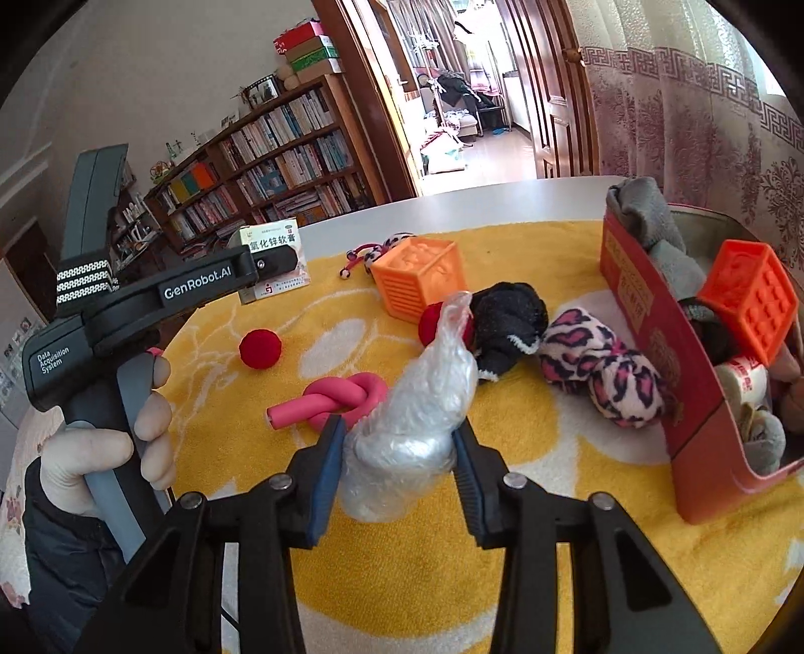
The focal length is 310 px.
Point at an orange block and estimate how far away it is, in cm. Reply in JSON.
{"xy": [422, 271], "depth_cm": 21.8}
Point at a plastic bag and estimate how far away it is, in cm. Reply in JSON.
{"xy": [397, 451], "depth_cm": 9.8}
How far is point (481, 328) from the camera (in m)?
0.184
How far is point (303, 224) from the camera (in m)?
1.658
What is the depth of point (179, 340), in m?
0.403
